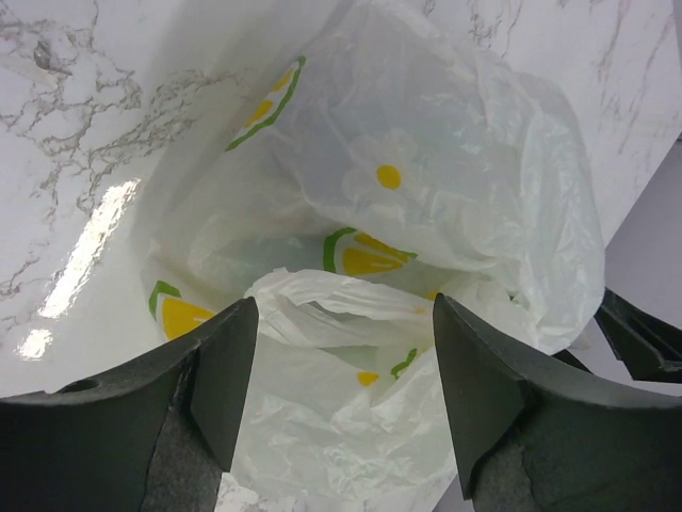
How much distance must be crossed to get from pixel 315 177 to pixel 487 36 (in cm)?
22.4

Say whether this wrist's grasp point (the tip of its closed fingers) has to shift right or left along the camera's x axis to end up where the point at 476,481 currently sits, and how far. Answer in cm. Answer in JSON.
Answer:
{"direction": "right", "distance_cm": 3.3}

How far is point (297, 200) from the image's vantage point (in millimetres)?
183

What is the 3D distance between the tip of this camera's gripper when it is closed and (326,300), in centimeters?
2.3

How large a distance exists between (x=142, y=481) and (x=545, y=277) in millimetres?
198

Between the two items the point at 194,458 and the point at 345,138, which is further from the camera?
the point at 345,138

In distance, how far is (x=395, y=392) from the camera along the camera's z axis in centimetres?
18.1

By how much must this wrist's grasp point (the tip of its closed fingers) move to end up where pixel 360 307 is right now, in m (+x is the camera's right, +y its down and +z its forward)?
(0.007, 0.003, 0.028)

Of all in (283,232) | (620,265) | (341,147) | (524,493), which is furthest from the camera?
(620,265)

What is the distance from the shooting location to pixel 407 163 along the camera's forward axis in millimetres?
179

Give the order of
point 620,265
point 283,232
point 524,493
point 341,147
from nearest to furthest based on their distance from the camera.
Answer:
point 524,493 < point 341,147 < point 283,232 < point 620,265

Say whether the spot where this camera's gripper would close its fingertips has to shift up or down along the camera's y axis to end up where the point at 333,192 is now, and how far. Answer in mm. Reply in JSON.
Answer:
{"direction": "up", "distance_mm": 46}

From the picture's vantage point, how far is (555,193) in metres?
0.206

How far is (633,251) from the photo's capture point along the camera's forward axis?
2.065 ft

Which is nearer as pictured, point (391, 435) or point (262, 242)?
point (391, 435)

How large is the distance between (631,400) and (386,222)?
12.8cm

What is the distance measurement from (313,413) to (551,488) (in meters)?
0.127

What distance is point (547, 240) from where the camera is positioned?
0.208 meters

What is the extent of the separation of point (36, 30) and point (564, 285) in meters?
0.269

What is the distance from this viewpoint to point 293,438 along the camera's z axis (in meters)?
0.182

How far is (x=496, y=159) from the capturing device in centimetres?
19.1

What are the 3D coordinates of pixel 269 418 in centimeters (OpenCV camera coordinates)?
(-3.4, 7.1, 18.3)

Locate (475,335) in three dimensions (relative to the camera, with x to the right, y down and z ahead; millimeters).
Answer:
(35, 21, 112)

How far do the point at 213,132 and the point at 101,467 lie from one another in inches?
7.86

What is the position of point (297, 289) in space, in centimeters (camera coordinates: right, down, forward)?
(-1.9, 1.3, 16.5)

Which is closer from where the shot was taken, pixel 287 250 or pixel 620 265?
pixel 287 250

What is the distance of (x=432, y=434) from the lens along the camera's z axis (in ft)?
0.616
